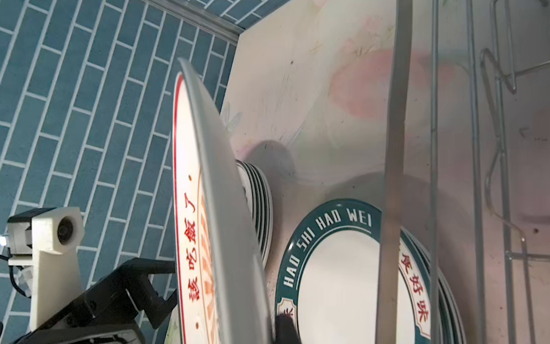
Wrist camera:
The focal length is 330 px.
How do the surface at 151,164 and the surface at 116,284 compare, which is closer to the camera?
the surface at 116,284
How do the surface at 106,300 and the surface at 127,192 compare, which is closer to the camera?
the surface at 106,300
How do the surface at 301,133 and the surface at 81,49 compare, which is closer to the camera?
the surface at 301,133
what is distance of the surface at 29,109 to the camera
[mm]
605 mm
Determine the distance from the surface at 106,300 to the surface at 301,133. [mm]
296 mm
